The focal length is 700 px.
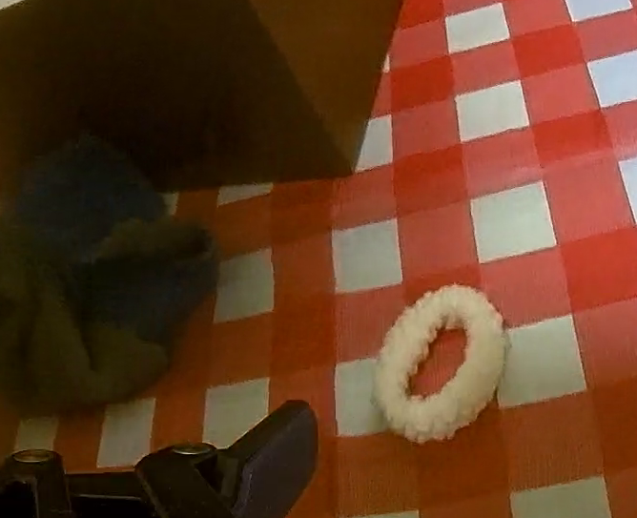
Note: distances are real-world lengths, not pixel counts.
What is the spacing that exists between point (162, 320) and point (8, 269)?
0.065 metres

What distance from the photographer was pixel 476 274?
0.243 meters

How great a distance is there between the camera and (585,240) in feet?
0.755

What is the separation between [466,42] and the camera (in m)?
0.306

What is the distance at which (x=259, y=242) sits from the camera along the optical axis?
11.52 inches

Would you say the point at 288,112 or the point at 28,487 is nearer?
the point at 28,487

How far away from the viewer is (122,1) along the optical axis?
0.751 feet

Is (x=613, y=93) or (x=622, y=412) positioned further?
(x=613, y=93)

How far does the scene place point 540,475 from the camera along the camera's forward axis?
0.641 ft

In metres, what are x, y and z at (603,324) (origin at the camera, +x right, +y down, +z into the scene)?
(0.089, 0.021, 0.212)

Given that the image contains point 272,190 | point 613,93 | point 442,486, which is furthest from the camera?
point 272,190

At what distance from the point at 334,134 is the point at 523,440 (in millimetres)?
136

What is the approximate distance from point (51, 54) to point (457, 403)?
0.200 meters

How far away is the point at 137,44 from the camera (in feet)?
0.809

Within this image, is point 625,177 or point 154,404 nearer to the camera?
point 625,177

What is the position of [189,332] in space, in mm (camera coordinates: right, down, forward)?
(-53, 29, 286)

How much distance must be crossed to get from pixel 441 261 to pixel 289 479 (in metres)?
0.147

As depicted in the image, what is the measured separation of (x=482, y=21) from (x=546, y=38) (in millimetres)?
36

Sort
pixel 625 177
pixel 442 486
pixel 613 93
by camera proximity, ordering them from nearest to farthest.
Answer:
pixel 442 486 → pixel 625 177 → pixel 613 93

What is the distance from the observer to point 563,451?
19.6 cm

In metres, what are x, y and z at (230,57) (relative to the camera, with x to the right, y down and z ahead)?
(-0.033, -0.070, 0.244)

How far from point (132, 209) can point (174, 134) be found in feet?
0.136

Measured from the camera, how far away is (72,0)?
23.3cm
